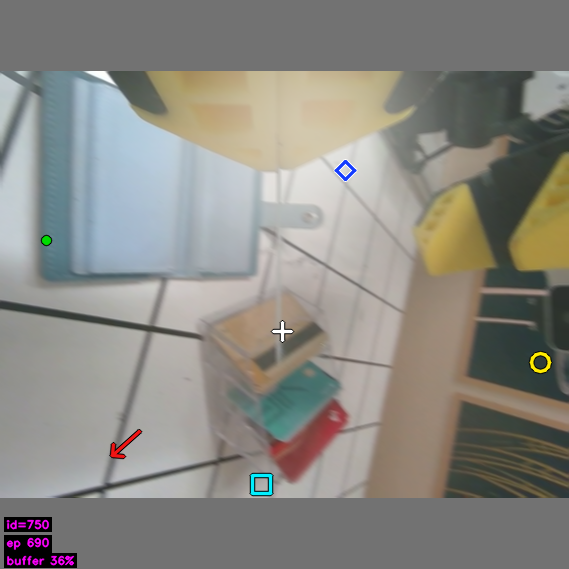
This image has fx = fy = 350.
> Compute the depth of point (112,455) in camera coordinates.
8.4 inches
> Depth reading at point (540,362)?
22.6 inches
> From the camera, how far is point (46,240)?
6.7 inches
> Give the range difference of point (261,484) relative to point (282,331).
2.4 inches
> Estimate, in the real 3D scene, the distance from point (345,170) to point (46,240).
12.5 inches
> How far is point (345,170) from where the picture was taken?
15.9 inches
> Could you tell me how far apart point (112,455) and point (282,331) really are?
5.6 inches
